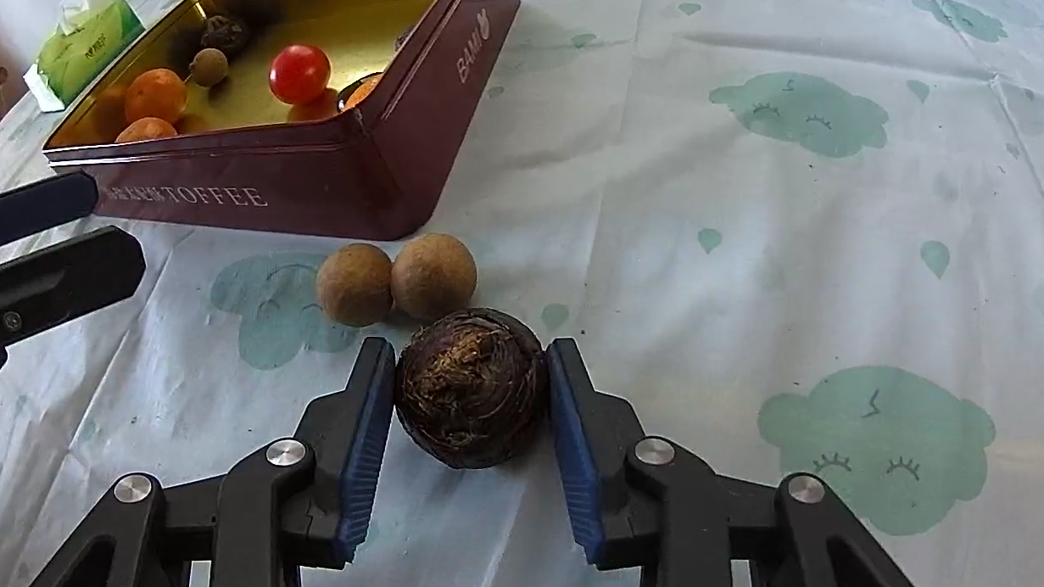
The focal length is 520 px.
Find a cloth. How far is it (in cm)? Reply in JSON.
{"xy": [813, 151], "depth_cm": 14.8}
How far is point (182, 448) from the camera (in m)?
0.14
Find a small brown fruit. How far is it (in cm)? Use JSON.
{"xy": [356, 273], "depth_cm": 14.0}
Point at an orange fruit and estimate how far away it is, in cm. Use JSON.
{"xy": [159, 93], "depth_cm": 25.9}
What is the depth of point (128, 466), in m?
0.14
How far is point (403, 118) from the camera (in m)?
0.16
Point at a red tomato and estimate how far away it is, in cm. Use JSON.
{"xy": [300, 70], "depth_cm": 23.1}
